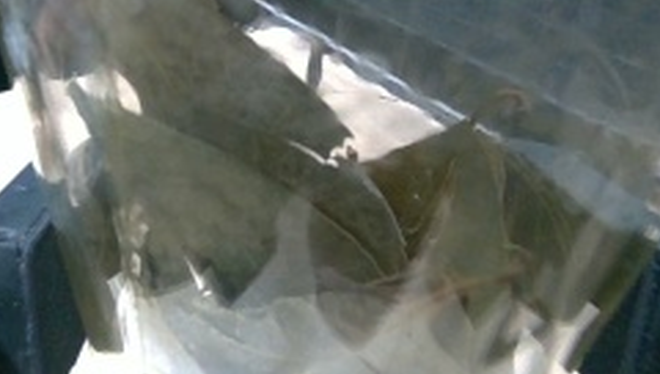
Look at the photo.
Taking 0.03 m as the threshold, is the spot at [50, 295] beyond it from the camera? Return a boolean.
True
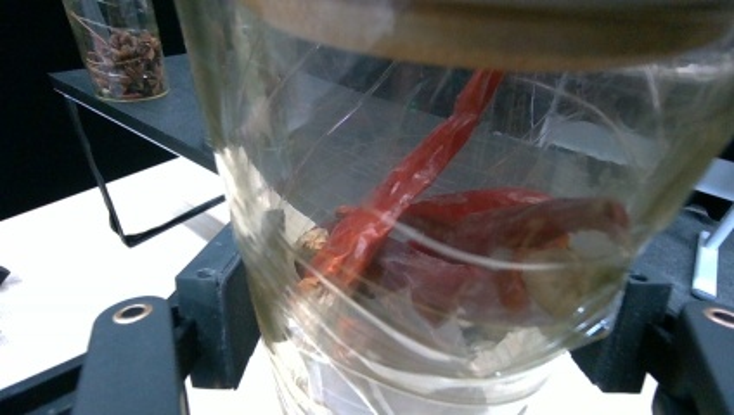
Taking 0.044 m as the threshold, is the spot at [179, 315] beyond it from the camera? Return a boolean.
True
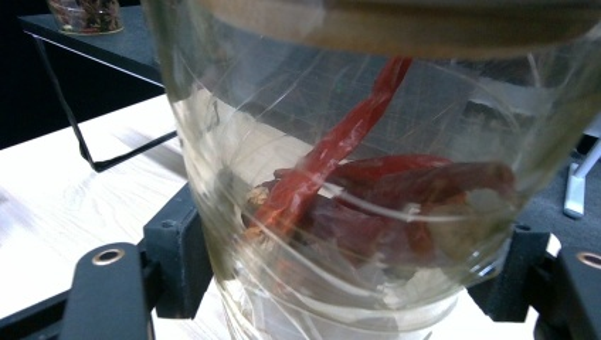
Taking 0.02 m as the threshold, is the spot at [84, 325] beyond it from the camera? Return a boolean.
True
